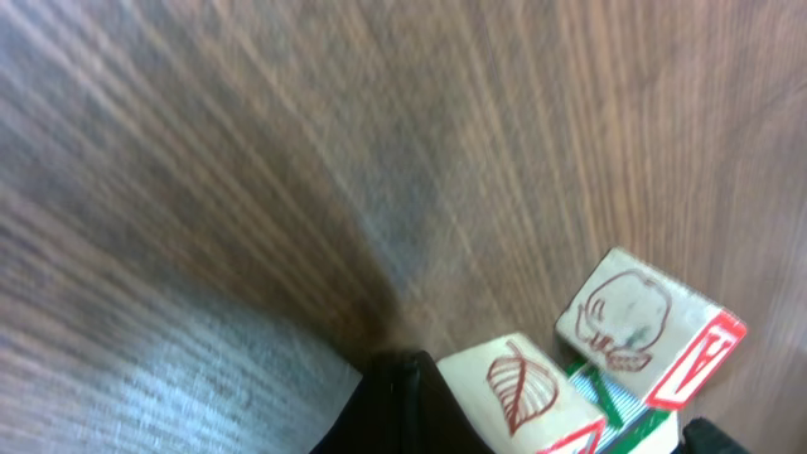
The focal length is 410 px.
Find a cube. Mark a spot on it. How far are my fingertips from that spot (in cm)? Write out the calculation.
Where the fingertips would meet: at (400, 373), depth ≈ 9.5 cm
Cube: at (646, 327), depth ≈ 10.3 cm
Ahead = object depth - fingertip depth = 10.3 - 9.5 = 0.8 cm
Right of the fingertips ≈ 6.2 cm
Down from the fingertips ≈ -0.9 cm
Distance = √(ahead² + right² + down²) = √(0.8² + 6.2² + (-0.9)²) = 6.3 cm
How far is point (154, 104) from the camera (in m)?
0.053
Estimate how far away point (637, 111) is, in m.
0.095
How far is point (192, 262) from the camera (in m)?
0.064
